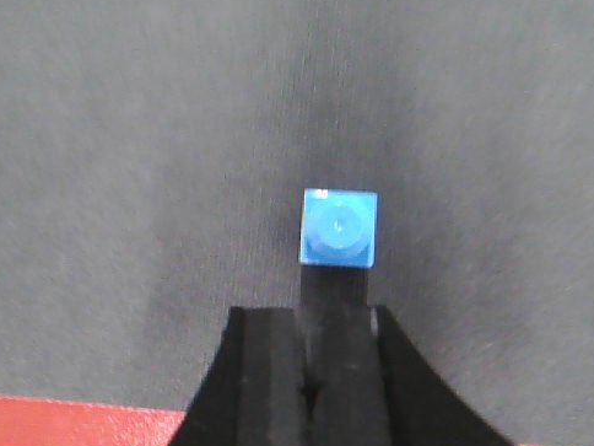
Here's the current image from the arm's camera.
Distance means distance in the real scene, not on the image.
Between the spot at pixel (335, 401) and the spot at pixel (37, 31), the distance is 29.0 cm.
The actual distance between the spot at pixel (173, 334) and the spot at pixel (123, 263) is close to 4.2 cm.
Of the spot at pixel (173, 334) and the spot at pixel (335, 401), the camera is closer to the spot at pixel (335, 401).
